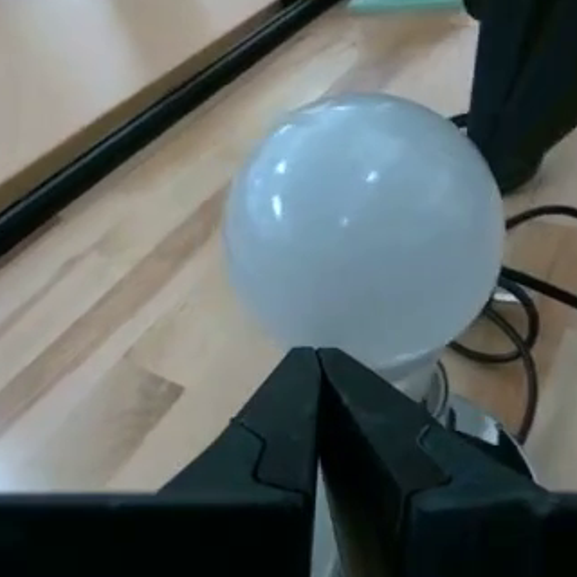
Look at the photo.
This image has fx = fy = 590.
**What's the distance from my viewpoint to the bulb, in centimetres? Tell me briefly.**
10.5 cm, roughly.

**So if I just push forward from here, do I pass within 5 cm of the bulb? True or false?**
true

